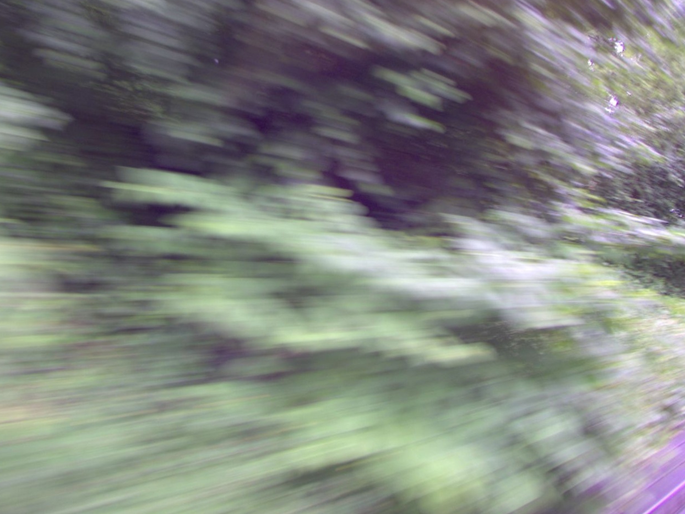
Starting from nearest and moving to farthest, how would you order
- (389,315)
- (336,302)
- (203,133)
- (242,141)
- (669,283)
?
(336,302) < (389,315) < (203,133) < (242,141) < (669,283)

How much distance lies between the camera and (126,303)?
3.94 metres

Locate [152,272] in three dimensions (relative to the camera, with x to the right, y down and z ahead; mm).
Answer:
(-1519, 117, 4260)

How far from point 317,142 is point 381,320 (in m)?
1.70

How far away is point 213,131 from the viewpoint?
3730 millimetres

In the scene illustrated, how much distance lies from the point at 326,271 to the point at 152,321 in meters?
2.35

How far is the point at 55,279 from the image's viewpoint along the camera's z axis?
3892mm

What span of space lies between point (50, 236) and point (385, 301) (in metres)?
2.79

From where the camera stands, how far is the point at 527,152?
420cm

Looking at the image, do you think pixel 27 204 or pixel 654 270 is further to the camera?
pixel 654 270

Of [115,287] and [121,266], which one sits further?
[121,266]

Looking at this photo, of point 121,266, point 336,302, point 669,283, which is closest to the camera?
point 336,302

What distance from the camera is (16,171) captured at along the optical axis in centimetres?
383

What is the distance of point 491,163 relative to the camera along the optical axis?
4.73 m

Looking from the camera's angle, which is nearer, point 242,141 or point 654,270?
point 242,141

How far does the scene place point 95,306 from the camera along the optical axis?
164 inches

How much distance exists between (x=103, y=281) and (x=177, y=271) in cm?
72

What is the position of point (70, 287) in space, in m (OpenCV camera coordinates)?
(-2.19, 0.24, 4.25)

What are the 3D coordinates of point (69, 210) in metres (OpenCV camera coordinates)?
(-2.07, -0.34, 4.01)

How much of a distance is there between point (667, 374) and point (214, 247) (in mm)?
5460

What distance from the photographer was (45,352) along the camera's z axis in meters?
3.46

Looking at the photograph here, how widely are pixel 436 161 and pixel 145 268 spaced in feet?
10.0

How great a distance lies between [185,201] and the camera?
10.2 ft
